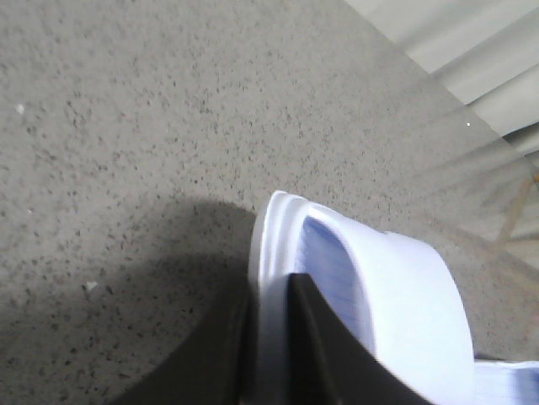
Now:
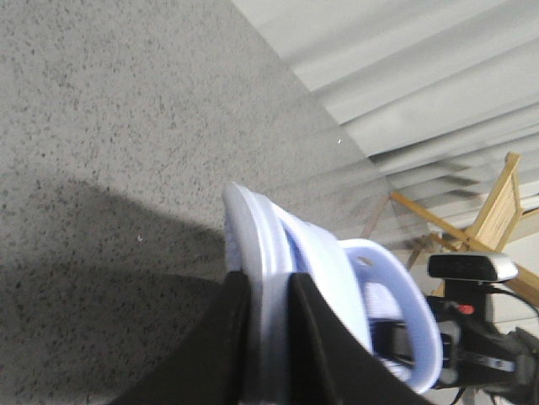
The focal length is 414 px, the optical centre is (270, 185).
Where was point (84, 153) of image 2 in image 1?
[229, 174]
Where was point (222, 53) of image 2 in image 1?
[337, 51]
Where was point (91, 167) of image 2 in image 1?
[236, 188]
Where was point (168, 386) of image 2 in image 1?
on the gripper
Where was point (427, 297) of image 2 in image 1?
out of view
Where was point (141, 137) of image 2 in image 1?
[274, 150]
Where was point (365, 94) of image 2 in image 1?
[493, 67]
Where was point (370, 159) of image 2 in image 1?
[505, 138]
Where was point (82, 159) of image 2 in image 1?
[228, 181]
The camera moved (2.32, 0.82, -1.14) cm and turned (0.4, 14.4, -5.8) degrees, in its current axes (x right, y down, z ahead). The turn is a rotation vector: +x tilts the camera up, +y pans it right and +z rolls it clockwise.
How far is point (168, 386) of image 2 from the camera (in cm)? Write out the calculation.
Same point in image 1: it moves with the camera, so can't triangulate
Estimated depth ≈ 6.4 cm
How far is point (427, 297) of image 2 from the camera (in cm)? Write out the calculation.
Same point in image 1: out of view, so can't triangulate
Estimated depth ≈ 37.9 cm
